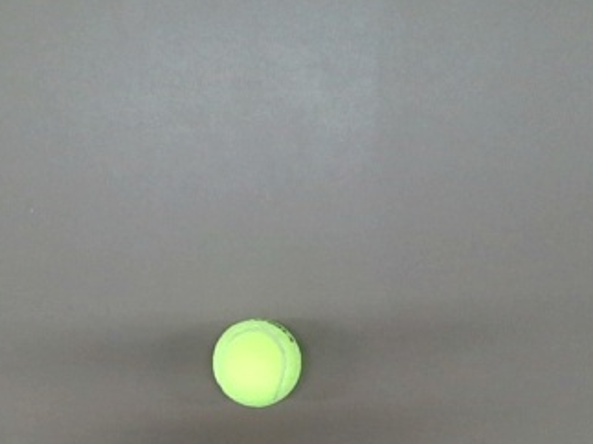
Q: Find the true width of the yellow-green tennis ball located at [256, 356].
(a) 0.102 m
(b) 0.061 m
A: b
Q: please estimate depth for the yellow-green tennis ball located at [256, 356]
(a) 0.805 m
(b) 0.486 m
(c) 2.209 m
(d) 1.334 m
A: b
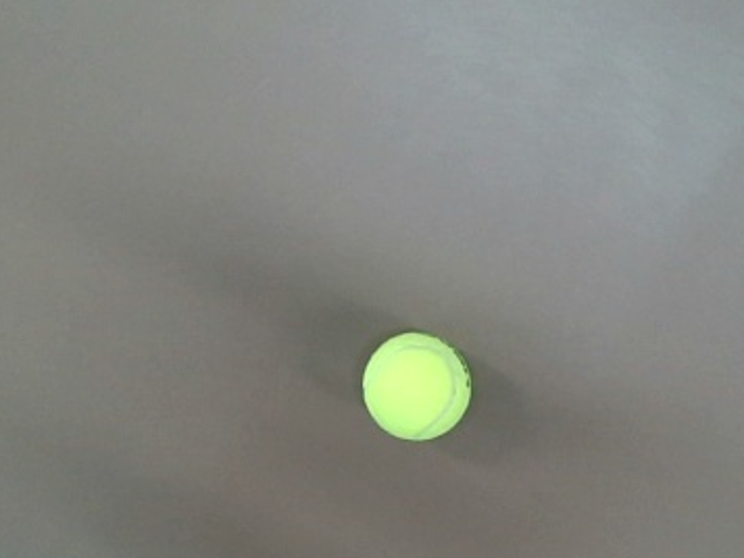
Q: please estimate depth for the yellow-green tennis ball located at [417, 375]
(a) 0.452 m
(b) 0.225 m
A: a
